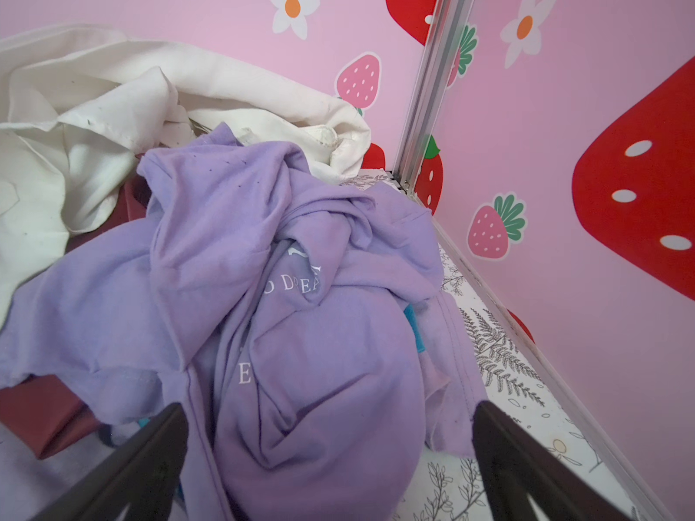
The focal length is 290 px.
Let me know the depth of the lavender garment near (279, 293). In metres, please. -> In this image, the depth of the lavender garment near (279, 293) is roughly 0.160 metres.
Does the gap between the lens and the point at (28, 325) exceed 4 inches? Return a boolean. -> true
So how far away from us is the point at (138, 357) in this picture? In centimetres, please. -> The point at (138, 357) sits 12.8 centimetres from the camera.
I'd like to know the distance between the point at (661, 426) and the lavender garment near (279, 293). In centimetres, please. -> The segment joining the point at (661, 426) and the lavender garment near (279, 293) has a length of 30.4 centimetres.
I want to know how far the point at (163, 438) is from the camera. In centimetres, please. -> Looking through the camera, the point at (163, 438) is about 8.0 centimetres away.
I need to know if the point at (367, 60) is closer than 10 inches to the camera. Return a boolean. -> false
